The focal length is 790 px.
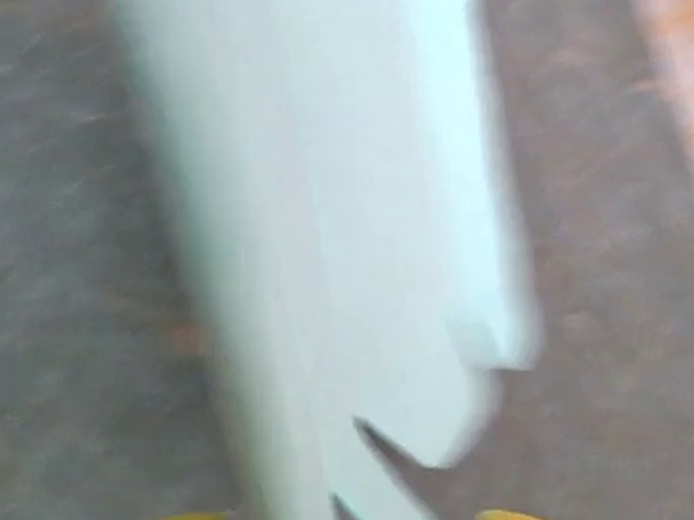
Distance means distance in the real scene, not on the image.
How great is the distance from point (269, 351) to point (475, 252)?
11.7cm

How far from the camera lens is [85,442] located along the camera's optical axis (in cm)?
24.9

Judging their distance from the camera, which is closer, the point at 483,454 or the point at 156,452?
the point at 156,452

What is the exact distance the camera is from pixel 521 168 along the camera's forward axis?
1.257 feet

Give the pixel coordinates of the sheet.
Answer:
(362, 178)

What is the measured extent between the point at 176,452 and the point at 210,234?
0.076 m

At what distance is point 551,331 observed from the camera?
0.383 m

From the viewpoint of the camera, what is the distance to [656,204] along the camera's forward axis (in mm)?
446

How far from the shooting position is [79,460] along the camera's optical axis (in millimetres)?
248

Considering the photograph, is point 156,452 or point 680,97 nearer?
point 156,452

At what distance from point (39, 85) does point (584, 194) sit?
0.273 m

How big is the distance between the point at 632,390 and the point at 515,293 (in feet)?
0.325

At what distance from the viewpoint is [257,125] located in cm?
30.1

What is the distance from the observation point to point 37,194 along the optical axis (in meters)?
0.248

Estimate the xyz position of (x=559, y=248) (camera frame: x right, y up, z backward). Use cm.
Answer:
(10.6, 0.6, -39.3)

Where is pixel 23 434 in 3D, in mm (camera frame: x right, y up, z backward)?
(-98, -53, -238)

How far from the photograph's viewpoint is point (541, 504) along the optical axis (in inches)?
14.40

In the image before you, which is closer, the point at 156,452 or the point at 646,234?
the point at 156,452
